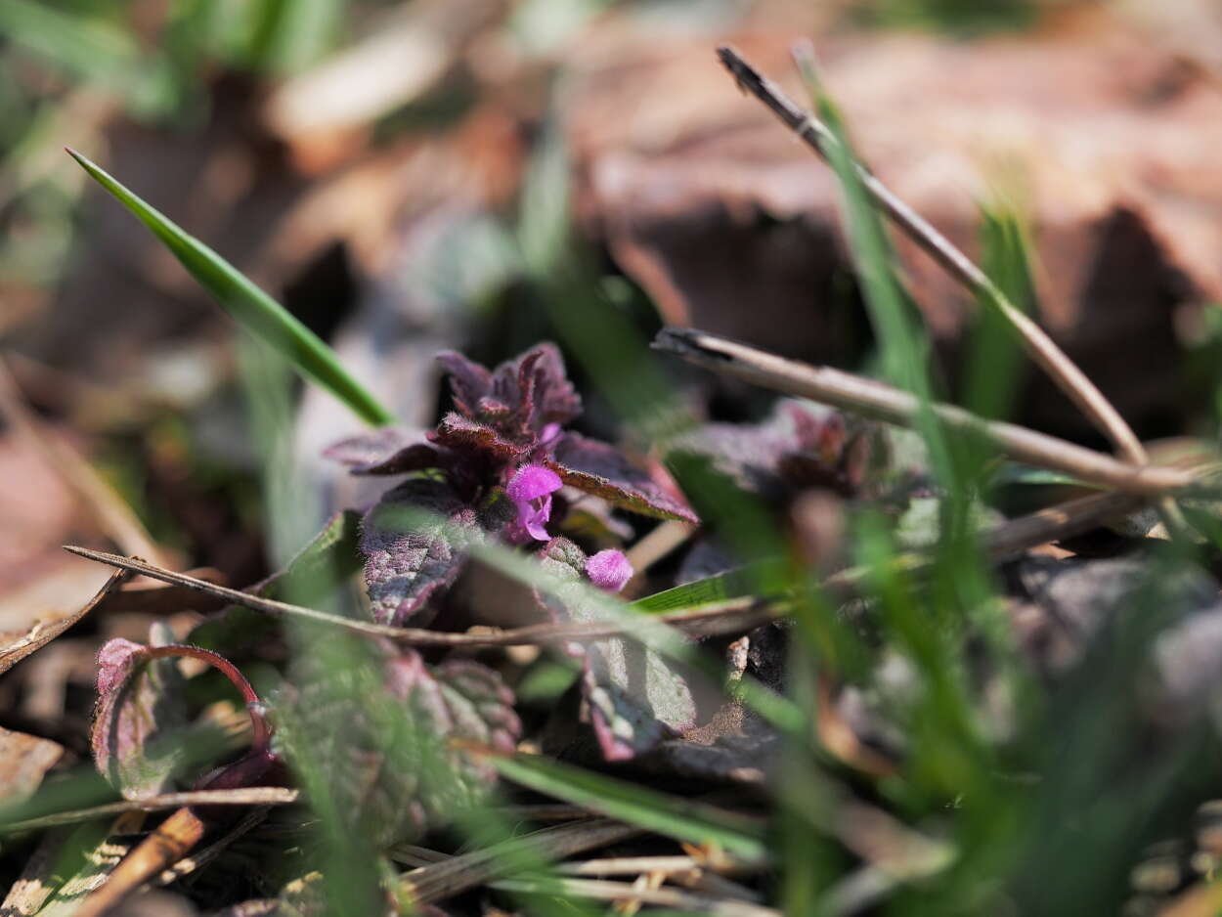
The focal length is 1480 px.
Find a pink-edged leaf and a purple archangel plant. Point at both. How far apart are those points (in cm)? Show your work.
Pink-edged leaf: at (616, 670), depth ~ 13.3 cm
Purple archangel plant: at (518, 508), depth ~ 13.8 cm
Gap in the image plane ~ 1.7 cm
Depth gap = 13.8 - 13.3 = 0.5 cm
Straight-line distance = sqrt(gap in the image plane**2 + depth gap**2) = sqrt(1.7**2 + 0.5**2) = 1.8 cm
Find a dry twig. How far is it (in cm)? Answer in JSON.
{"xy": [907, 413], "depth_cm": 13.4}
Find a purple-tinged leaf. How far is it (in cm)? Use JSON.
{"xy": [392, 736], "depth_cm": 12.5}
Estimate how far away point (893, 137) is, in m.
0.200
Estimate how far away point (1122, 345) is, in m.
0.184
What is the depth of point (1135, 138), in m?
0.198
